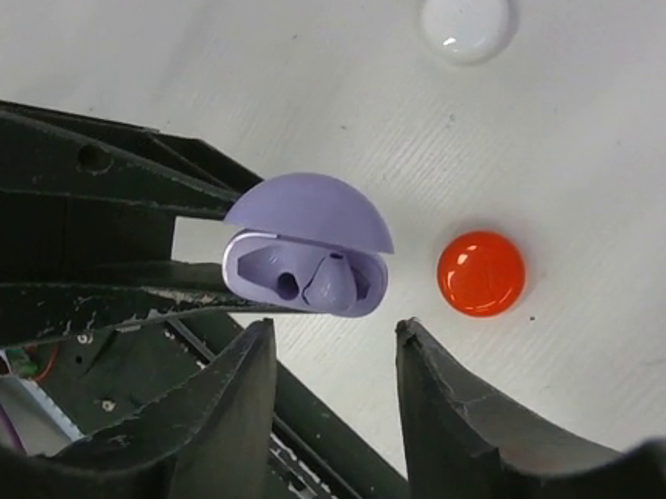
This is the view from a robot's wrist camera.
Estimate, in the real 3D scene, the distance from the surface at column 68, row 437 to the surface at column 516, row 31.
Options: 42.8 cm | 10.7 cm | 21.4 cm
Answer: 42.8 cm
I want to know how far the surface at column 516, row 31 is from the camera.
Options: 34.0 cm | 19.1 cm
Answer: 34.0 cm
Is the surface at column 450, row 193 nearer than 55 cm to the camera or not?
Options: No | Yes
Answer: Yes
